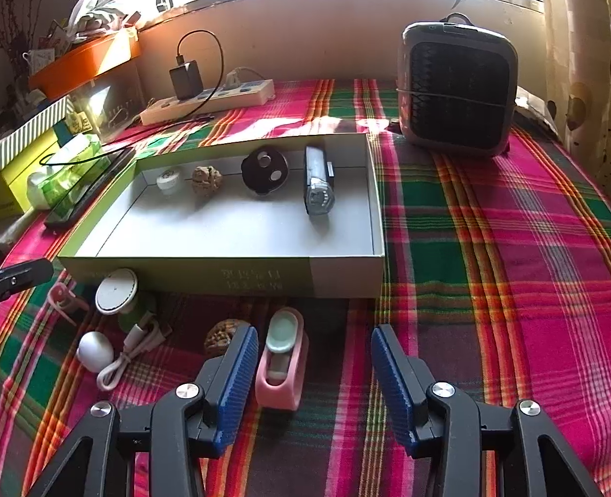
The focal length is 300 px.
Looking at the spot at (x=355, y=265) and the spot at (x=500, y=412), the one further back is the spot at (x=355, y=265).
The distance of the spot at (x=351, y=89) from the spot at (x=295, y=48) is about 0.165 metres.
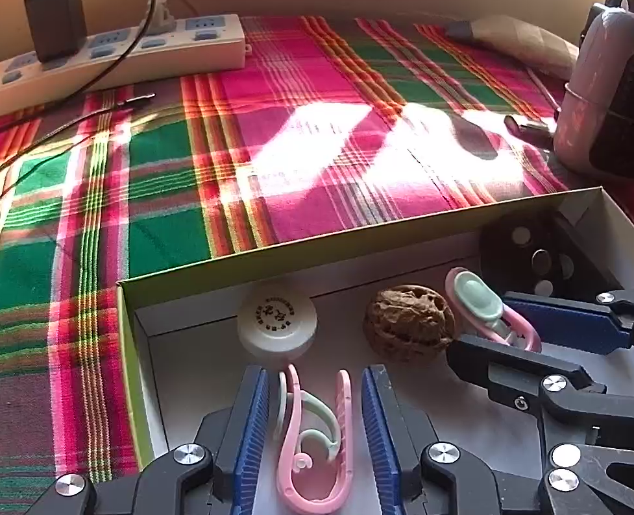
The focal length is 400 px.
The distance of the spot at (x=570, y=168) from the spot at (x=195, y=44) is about 0.292 metres.
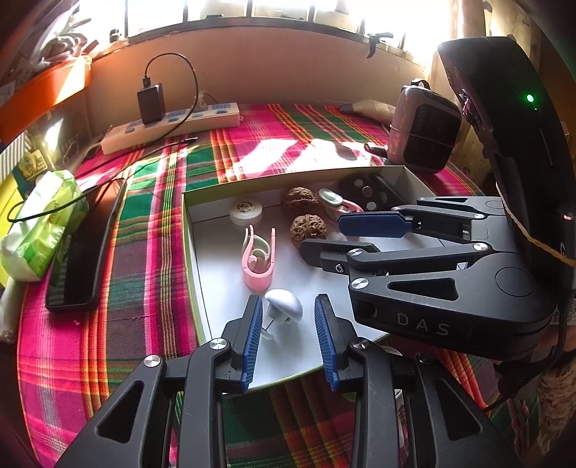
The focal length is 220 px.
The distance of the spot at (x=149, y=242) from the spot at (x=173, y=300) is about 0.064 metres.
